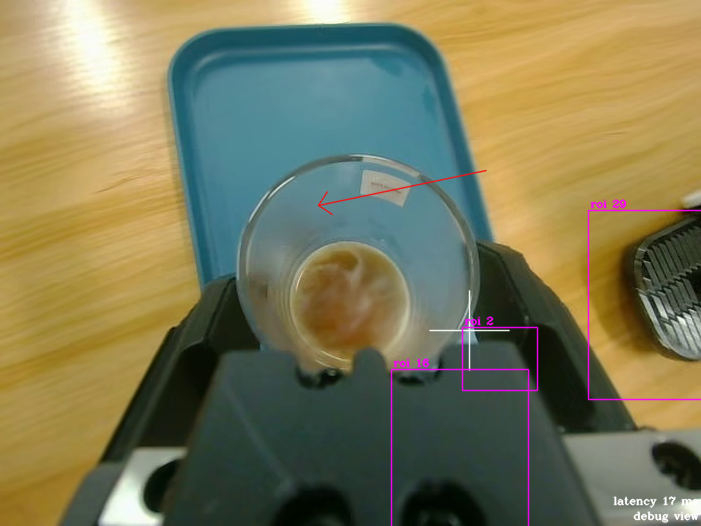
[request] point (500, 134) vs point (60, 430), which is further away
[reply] Point (500, 134).
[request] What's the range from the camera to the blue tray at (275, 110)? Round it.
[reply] 20 centimeters.
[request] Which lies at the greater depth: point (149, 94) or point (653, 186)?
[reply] Point (653, 186).
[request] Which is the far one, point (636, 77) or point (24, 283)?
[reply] Point (636, 77).
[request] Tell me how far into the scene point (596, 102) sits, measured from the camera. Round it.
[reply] 25 centimeters.
